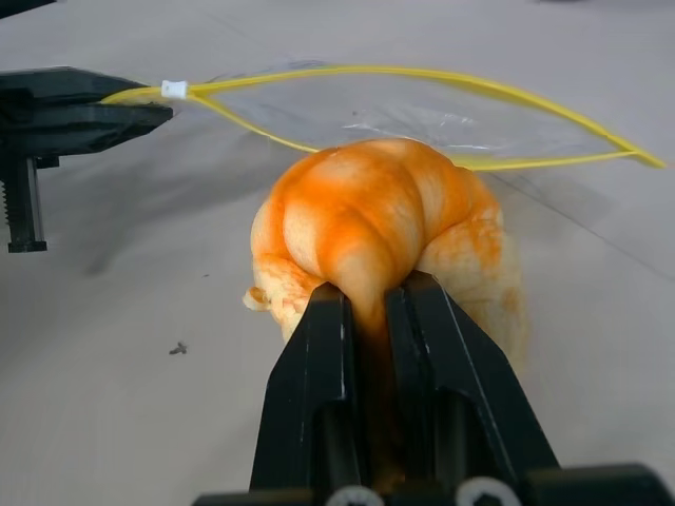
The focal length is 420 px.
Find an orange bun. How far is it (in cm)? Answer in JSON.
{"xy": [369, 221], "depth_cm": 8.4}
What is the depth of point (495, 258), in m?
0.10
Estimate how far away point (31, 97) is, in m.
0.18
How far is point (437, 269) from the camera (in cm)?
9.6
